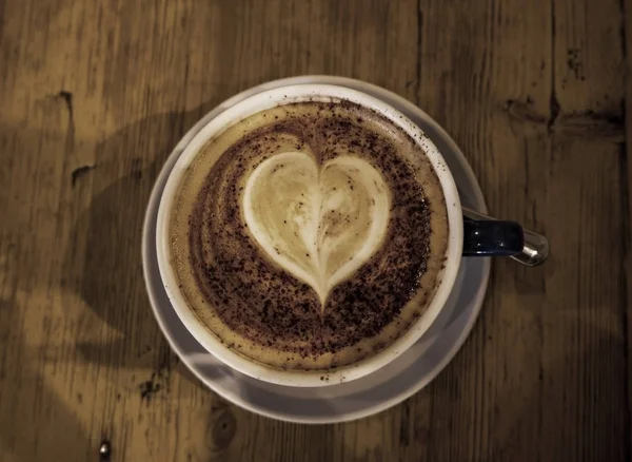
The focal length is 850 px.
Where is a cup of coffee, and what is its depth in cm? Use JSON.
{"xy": [314, 236], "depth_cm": 32.2}
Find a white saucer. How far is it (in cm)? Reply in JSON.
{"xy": [373, 383], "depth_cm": 33.0}
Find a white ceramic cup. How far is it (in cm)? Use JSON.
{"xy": [247, 112], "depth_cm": 33.6}
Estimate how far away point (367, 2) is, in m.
0.37
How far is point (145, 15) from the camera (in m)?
0.38
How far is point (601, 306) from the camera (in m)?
0.35
